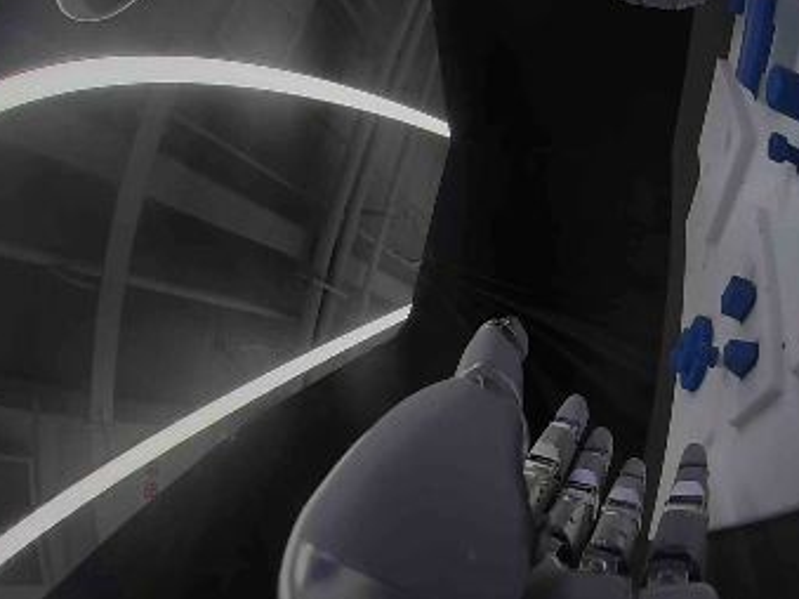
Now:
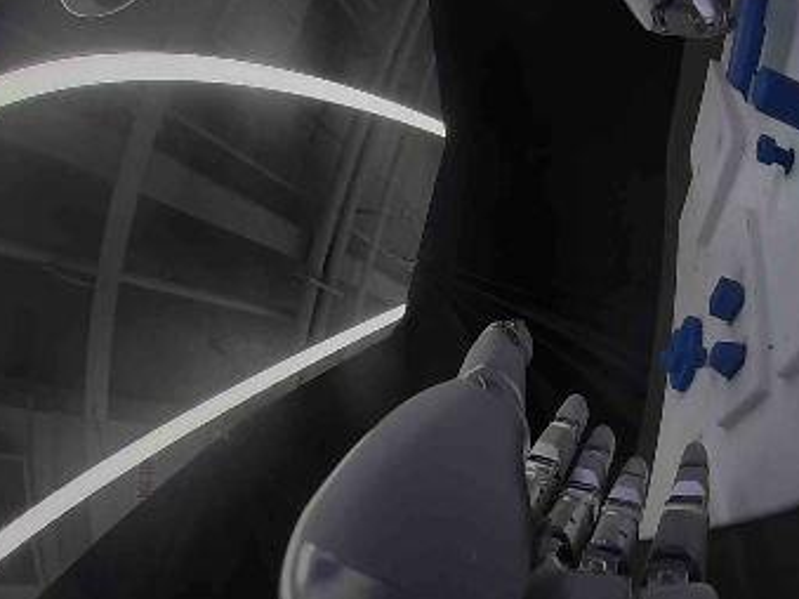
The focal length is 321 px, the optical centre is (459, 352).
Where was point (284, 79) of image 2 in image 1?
[287, 81]
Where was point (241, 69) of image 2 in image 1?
[245, 71]
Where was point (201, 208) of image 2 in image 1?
[206, 210]
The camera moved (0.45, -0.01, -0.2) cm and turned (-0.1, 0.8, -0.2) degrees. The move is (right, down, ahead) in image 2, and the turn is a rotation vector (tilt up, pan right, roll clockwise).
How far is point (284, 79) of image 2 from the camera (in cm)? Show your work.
Same point in image 1: (287, 81)
Lens distortion: too large to triangulate
Depth ≈ 126.0 cm
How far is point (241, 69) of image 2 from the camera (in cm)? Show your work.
Same point in image 1: (245, 71)
Lens distortion: too large to triangulate
Depth ≈ 104.1 cm
